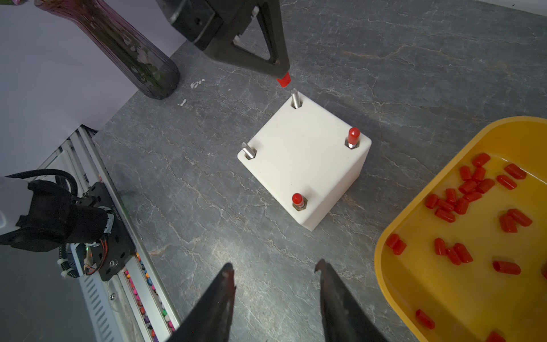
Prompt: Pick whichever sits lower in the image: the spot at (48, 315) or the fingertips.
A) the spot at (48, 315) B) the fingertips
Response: A

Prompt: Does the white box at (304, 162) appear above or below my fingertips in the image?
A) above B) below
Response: A

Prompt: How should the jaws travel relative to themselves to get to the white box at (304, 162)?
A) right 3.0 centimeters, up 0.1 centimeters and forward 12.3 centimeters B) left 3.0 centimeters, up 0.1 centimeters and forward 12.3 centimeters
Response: A

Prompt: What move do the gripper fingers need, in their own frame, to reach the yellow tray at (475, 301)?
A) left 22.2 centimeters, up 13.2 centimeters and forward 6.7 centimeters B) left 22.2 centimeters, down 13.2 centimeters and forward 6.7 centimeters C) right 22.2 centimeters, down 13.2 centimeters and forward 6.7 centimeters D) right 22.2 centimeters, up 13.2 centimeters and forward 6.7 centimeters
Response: C

